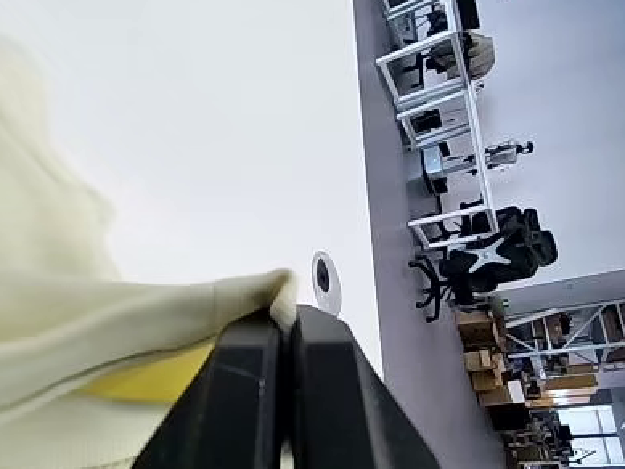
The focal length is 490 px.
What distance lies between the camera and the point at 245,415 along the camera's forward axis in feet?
0.203

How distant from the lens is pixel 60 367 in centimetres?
9.4

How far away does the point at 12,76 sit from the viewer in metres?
0.188

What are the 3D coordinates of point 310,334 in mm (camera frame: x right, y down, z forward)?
(0, 16, 77)

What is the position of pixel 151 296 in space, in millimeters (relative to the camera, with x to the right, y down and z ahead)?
(-30, 12, 90)

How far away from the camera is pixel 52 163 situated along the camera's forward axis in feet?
0.646

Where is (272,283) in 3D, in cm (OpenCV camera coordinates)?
(-0.7, 0.9, 8.9)

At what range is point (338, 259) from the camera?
1.568 ft

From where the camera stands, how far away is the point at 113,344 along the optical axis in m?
0.090

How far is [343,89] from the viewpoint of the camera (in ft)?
2.057

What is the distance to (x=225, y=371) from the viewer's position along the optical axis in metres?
0.068

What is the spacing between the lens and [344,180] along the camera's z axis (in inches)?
21.79
